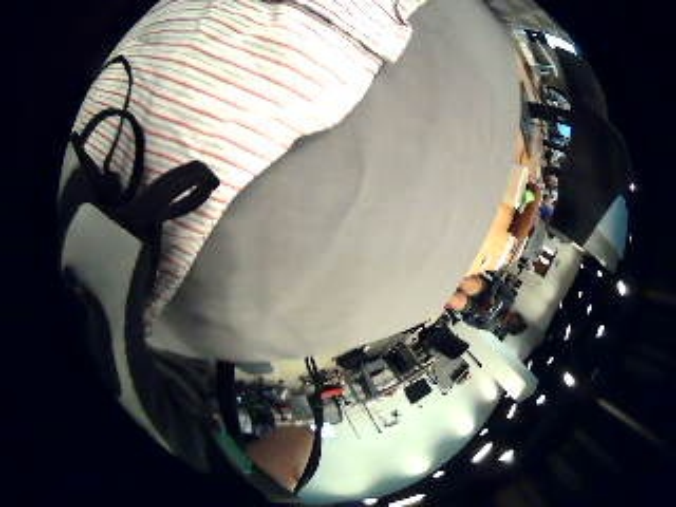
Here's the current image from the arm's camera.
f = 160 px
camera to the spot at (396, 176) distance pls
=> about 0.078 m
